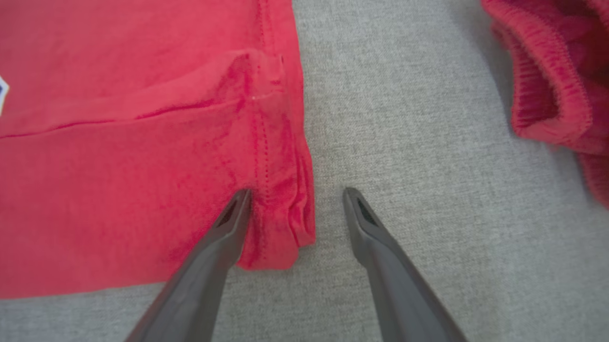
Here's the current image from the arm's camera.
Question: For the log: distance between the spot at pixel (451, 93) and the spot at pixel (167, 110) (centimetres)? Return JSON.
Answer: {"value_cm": 13.5}

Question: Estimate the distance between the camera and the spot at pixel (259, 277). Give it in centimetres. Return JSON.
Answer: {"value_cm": 9.8}

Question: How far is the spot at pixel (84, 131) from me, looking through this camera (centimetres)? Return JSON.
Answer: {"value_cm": 10.6}

